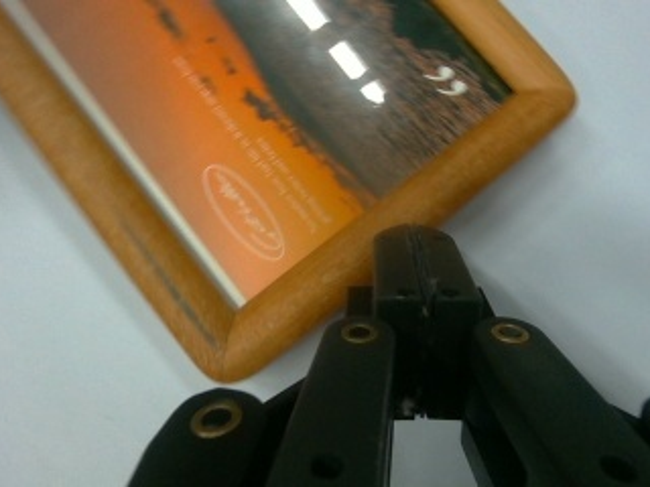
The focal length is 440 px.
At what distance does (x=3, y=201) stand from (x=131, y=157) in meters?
0.055

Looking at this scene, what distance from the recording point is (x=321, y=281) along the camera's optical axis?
0.411 feet

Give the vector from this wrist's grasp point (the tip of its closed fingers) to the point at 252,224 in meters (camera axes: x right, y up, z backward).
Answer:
(-0.041, 0.012, -0.030)

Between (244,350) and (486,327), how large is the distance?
0.245 ft

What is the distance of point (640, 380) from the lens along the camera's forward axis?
0.124 metres

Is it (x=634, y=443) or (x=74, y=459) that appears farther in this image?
(x=74, y=459)

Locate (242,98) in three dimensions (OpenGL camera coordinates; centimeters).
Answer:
(-2.9, 5.2, -16.1)

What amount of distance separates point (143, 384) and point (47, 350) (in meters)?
0.036

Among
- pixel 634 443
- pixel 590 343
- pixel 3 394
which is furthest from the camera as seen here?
pixel 3 394

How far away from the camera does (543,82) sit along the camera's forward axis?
13.2 centimetres

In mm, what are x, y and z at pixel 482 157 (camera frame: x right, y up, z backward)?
(51, 28, -138)

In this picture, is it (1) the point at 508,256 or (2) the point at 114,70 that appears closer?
(1) the point at 508,256

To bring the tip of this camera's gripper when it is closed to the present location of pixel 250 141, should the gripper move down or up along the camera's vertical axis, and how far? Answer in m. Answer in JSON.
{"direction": "up", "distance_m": 0.042}

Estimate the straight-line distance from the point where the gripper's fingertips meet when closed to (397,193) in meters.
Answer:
0.032

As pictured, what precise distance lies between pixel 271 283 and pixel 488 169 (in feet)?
0.255

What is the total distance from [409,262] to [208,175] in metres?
0.091

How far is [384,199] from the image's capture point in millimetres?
136

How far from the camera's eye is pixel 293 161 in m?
0.151

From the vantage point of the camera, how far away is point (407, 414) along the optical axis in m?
0.078

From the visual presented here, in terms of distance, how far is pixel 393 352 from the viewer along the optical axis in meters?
0.066

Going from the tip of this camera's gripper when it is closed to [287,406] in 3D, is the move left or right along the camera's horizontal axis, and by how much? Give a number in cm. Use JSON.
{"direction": "left", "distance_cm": 2.5}

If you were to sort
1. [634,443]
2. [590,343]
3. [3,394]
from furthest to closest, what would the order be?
[3,394], [590,343], [634,443]

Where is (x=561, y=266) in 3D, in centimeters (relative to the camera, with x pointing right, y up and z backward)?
(7.7, -0.8, -13.7)

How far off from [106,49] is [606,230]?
191 mm

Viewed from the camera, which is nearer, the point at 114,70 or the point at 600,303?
the point at 600,303

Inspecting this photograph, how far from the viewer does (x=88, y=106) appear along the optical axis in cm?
16.8

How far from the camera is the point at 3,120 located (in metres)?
0.185
